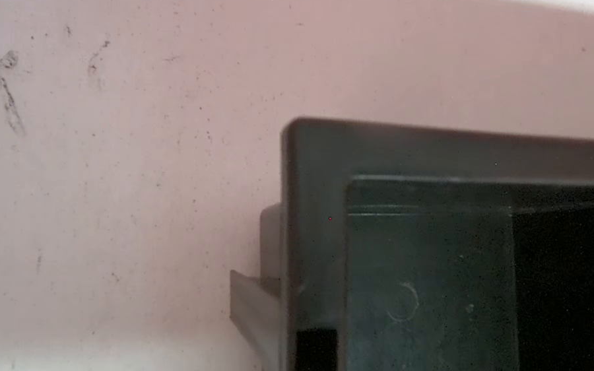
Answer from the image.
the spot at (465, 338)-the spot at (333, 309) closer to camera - The spot at (333, 309).
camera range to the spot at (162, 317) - 140 millimetres.
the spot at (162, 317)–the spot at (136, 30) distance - 87 millimetres.
